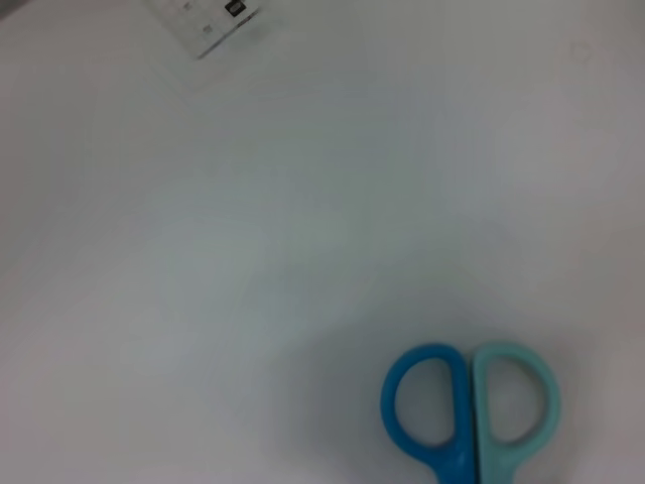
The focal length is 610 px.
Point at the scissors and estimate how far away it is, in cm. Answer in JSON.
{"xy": [474, 458], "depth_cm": 18.0}
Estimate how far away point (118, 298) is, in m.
0.190
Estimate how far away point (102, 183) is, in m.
0.194
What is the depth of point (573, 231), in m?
0.191
